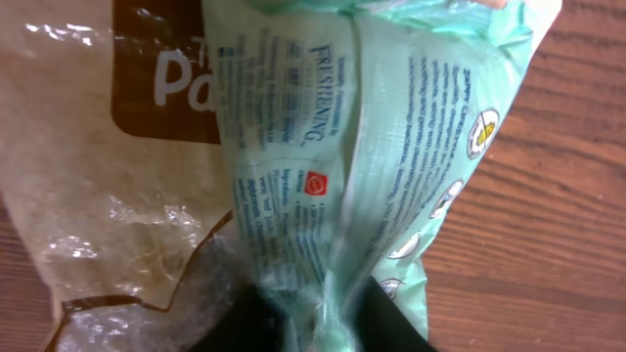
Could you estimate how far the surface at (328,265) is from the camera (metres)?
Looks like 0.084 metres.
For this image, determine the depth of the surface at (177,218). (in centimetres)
The depth is 11.0 centimetres.
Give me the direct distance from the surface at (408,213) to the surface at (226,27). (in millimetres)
Roughly 65 millimetres.
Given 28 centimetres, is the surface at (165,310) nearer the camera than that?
yes
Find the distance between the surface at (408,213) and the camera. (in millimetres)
The camera is 85 millimetres from the surface at (408,213).
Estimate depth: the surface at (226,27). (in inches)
Depth: 2.9 inches.
